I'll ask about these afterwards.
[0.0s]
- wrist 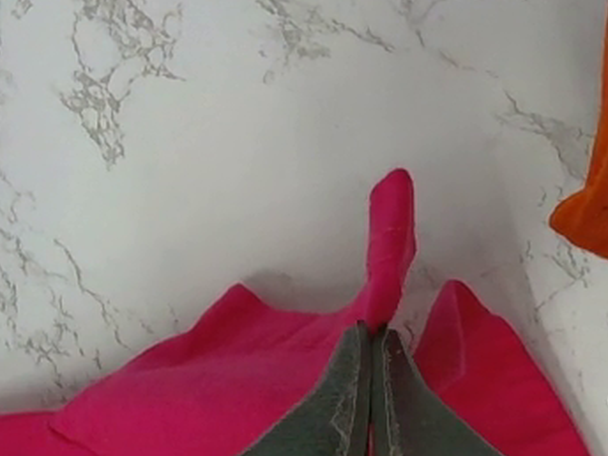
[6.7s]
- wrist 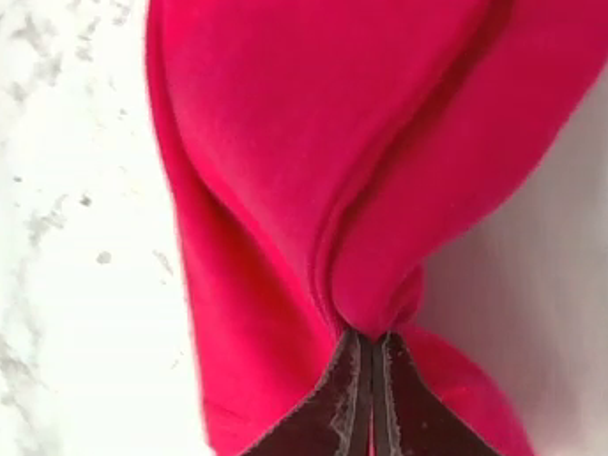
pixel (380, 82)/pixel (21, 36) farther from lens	pixel (21, 36)
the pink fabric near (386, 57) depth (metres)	0.184
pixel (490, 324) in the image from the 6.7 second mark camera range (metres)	0.202
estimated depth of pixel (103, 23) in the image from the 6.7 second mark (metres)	0.268
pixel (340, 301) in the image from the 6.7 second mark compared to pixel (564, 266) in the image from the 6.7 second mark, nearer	pixel (340, 301) in the image from the 6.7 second mark
